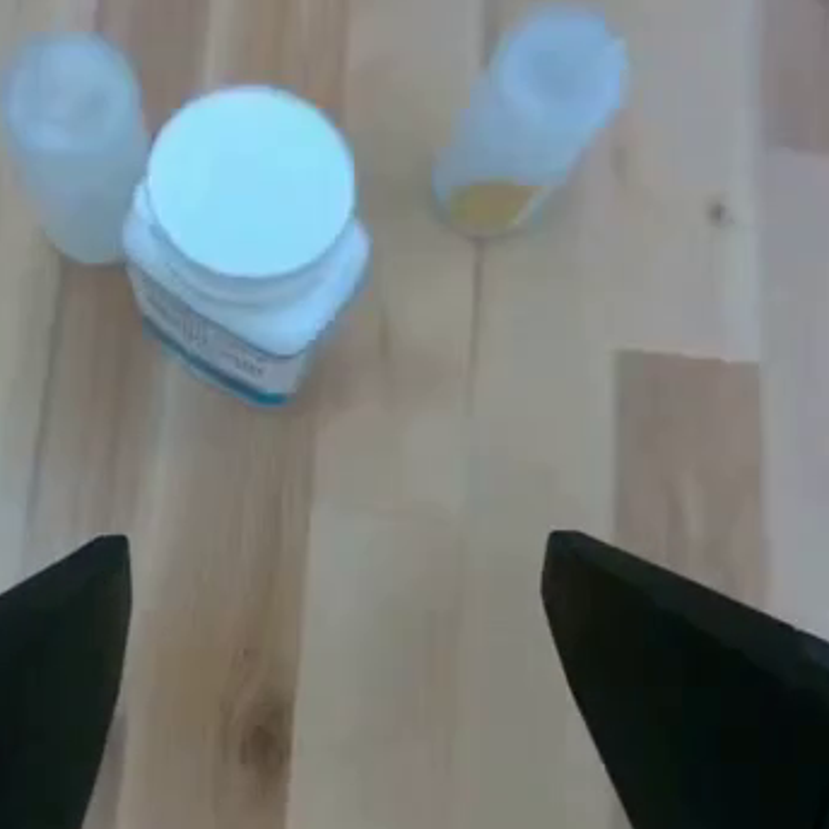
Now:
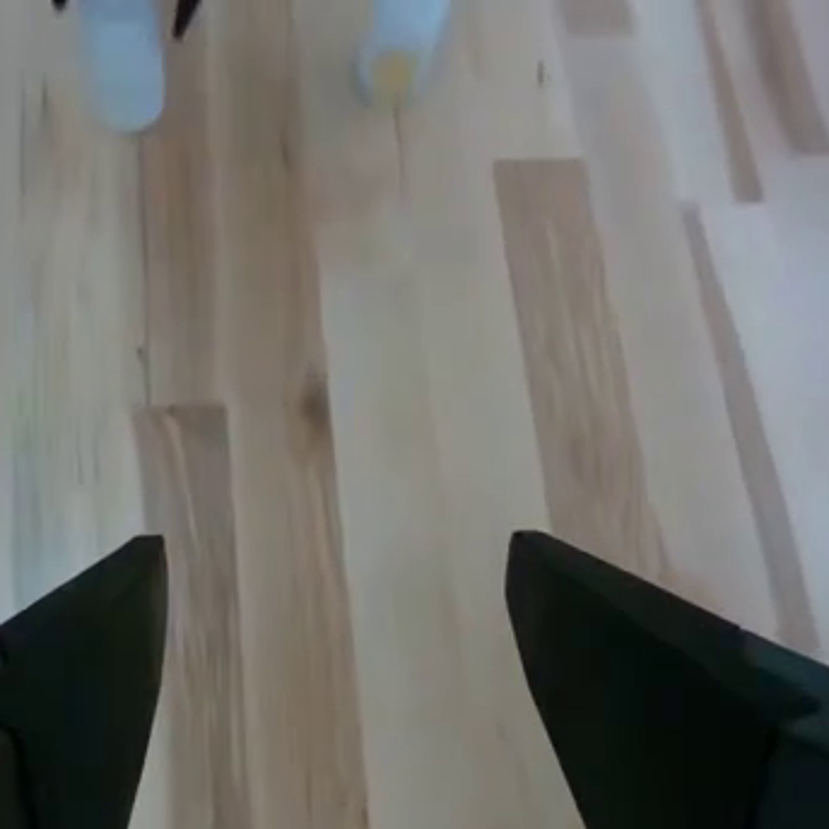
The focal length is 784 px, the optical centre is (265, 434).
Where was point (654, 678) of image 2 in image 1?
on the gripper
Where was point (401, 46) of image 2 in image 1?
[507, 167]
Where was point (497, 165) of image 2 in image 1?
[623, 356]
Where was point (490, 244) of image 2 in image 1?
[595, 494]
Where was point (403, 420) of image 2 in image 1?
[407, 785]
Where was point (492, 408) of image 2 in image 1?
[554, 781]
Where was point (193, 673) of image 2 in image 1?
out of view
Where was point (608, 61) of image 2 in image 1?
[828, 200]
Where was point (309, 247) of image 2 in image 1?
[305, 463]
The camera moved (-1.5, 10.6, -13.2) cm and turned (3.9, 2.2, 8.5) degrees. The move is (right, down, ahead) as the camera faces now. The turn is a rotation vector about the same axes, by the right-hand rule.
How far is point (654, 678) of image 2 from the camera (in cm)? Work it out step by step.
Same point in image 1: it moves with the camera, so can't triangulate
Estimated depth ≈ 7.1 cm
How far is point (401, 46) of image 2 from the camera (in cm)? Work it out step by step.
Same point in image 1: (507, 167)
Lens distortion: small
Corrected for the turn = (507, 167) rotated by (-3.9, -2.2, -8.5) degrees = (433, 198)
Parallax in y = 198 − 46 = 152 px
Pixels from centre = 198 − 434 = -236 px
Depth = (focal length × move down − pixels from centre × move ahead) / parallax = (784 × 10.6 − (-236) × (-13.2)) / 152 = (8310.4 − 3115.2) / 152 = 5195.2 / 152 = 34.2 cm
